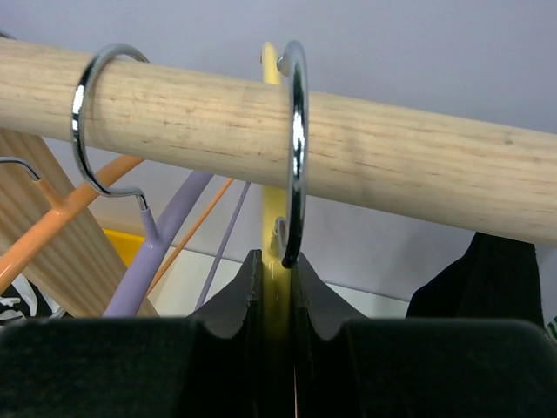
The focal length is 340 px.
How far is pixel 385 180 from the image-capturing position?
3.13 inches

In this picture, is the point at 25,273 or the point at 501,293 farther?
the point at 501,293

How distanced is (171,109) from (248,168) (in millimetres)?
25

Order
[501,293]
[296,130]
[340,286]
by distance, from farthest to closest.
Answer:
1. [340,286]
2. [501,293]
3. [296,130]

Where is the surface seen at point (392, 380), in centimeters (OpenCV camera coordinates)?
(1.0, 1.5, 3.0)

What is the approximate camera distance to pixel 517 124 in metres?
0.351

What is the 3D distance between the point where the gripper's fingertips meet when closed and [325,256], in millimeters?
479

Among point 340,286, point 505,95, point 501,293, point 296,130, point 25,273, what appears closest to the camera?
point 296,130

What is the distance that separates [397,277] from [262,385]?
56.4 centimetres

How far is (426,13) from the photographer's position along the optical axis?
0.974 feet

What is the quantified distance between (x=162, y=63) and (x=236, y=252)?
15.15 inches

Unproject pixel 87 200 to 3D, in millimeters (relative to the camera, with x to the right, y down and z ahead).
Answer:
(-97, -6, 169)

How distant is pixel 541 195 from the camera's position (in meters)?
0.074

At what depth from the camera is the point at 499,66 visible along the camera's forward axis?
12.39 inches

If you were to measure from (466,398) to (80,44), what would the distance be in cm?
50.5

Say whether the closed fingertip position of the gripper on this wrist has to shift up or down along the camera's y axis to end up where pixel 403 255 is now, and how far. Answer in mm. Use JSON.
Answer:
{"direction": "down", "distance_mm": 51}

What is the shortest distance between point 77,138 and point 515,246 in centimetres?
27.8

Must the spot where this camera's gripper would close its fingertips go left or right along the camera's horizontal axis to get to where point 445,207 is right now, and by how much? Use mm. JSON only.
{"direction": "right", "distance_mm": 40}

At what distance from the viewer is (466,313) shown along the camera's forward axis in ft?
1.009

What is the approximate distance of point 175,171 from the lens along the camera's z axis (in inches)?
20.99

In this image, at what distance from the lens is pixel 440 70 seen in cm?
33.0

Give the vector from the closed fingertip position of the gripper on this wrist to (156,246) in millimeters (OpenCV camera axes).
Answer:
(-55, -4, 5)

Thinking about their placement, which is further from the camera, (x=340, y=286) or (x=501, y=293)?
(x=340, y=286)

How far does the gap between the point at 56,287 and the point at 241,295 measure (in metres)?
0.159

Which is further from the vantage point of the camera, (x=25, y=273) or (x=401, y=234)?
(x=401, y=234)

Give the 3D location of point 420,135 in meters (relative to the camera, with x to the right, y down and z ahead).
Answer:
(0.032, -0.018, 0.078)

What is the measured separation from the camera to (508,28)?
0.290 m
